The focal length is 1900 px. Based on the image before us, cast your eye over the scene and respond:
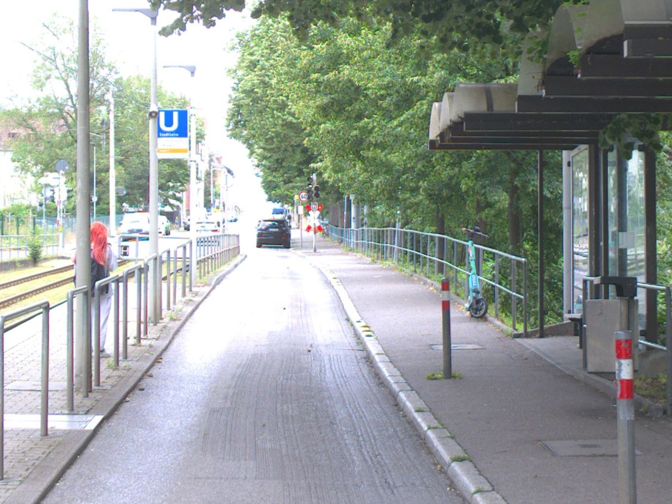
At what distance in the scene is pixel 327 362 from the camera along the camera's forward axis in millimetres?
20539

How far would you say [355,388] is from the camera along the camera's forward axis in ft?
57.1

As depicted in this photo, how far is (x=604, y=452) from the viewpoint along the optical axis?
12201 mm

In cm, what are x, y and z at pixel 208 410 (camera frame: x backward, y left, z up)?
(-1529, 103, -127)

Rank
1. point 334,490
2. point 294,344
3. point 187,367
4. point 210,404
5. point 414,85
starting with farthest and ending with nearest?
point 414,85
point 294,344
point 187,367
point 210,404
point 334,490

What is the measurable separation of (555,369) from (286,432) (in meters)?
5.48

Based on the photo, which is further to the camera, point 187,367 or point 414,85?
point 414,85

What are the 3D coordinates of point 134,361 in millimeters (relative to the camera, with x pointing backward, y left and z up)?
(-18890, 2007, -1078)

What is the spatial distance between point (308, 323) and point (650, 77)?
15465mm

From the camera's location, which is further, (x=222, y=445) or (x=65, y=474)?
(x=222, y=445)

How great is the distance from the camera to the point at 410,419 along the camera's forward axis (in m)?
15.0

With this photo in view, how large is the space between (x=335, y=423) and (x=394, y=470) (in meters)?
2.72

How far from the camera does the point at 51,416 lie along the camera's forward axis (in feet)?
46.5

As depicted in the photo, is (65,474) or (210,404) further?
(210,404)

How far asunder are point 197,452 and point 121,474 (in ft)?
3.45

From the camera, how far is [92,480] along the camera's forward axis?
440 inches

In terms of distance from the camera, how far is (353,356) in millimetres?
21400

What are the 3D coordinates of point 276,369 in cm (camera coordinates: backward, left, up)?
(-1909, 59, -117)

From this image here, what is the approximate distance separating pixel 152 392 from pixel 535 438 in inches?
198

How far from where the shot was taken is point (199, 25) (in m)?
19.6

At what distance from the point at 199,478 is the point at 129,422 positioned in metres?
3.30

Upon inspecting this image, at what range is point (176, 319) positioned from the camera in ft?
83.2

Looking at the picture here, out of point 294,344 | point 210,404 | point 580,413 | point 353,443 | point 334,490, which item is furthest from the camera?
point 294,344
